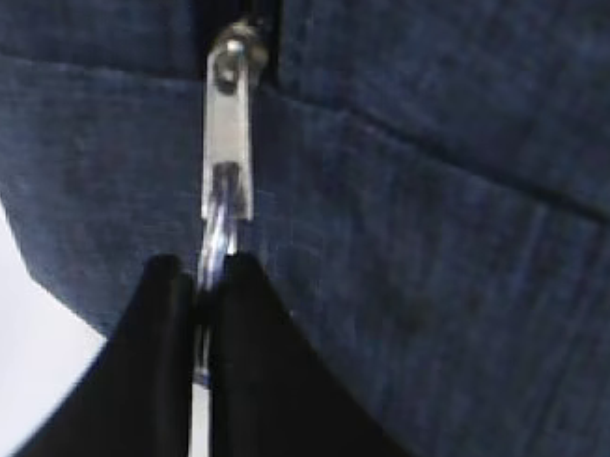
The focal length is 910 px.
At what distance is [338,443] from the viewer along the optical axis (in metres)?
0.081

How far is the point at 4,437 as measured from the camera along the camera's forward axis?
0.202 metres

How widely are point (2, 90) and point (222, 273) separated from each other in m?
0.041

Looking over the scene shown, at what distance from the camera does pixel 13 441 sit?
20.1 cm

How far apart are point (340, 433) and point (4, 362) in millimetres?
152

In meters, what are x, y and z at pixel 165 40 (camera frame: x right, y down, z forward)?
(-0.017, -0.023, 0.108)

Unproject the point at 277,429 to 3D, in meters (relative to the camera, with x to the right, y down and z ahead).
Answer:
(-0.003, 0.017, 0.082)

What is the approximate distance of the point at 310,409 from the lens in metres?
0.086

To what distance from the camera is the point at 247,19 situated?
0.350 ft

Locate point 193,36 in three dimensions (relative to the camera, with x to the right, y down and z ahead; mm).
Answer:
(-13, -23, 106)

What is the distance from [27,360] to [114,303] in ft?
0.222

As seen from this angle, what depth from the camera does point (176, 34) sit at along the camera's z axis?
10.7 cm

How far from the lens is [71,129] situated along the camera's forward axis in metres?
0.125

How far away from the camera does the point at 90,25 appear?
0.358 feet

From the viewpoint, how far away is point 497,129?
10.1cm

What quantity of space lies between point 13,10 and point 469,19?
5.6cm

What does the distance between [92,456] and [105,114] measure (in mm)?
56
